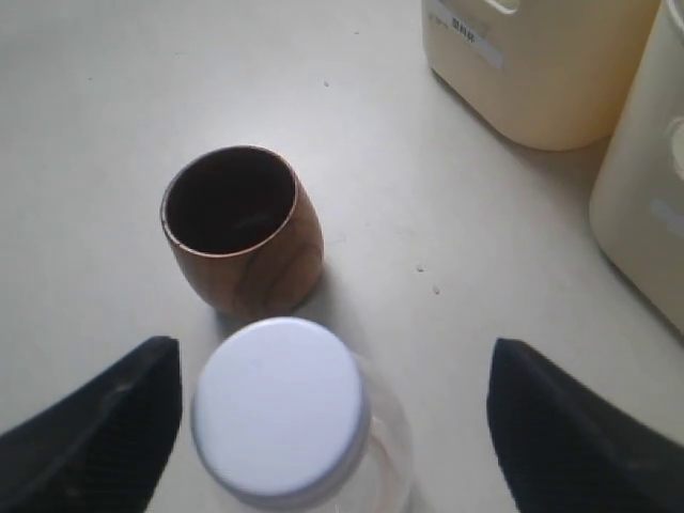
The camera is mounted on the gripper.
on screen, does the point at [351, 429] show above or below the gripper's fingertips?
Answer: below
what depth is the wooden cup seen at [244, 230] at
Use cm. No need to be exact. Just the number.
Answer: 29
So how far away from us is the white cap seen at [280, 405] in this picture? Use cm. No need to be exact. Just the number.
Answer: 11
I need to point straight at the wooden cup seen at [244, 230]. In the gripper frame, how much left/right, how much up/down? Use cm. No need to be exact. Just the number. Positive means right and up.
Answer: (-5, -3)
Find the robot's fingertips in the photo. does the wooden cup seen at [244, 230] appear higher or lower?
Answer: higher
